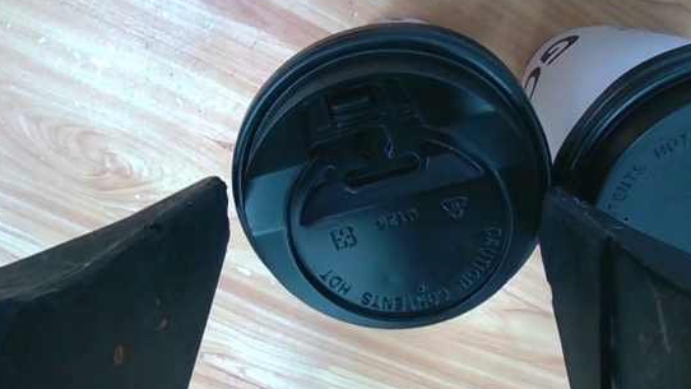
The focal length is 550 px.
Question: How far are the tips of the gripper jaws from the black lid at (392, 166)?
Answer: 1.2cm

